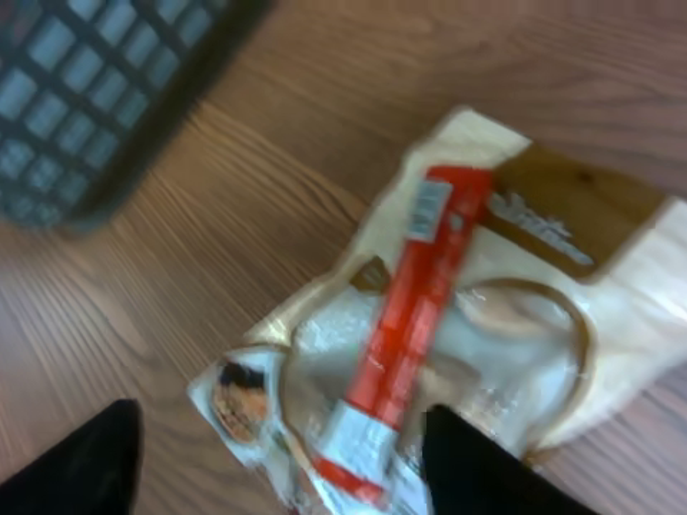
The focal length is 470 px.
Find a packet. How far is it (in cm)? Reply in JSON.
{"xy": [601, 285], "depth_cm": 18.6}
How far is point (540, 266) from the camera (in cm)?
19.5
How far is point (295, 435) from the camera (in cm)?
21.7
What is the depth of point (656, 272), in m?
0.19
